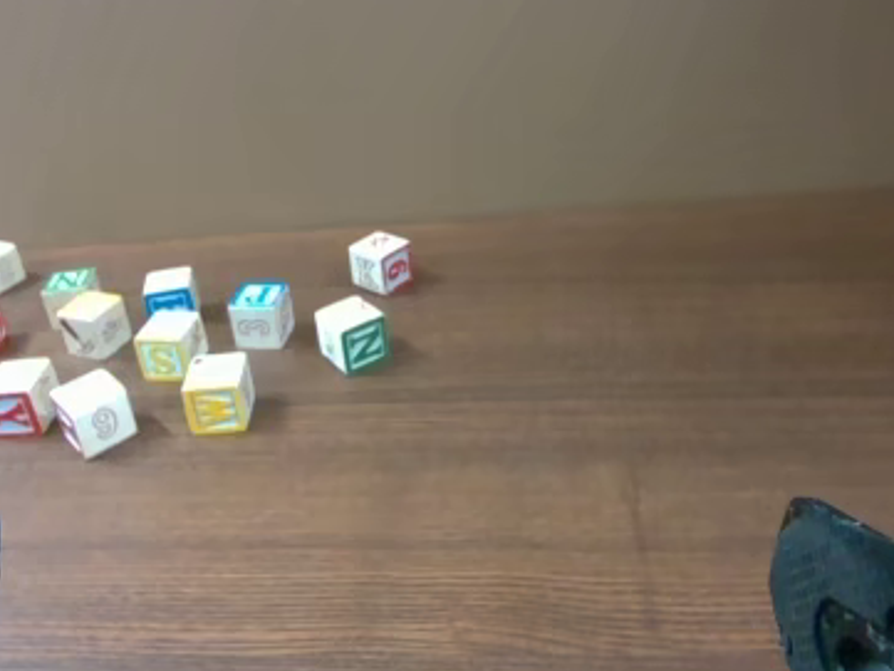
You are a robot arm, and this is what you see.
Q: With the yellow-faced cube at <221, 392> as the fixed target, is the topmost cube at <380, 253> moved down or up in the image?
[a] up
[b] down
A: [b] down
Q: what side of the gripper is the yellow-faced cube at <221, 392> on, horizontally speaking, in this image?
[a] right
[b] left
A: [b] left
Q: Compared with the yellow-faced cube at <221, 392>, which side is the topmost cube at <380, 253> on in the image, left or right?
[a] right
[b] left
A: [a] right
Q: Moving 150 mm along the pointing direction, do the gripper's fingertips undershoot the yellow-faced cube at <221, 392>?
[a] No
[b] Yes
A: [b] Yes
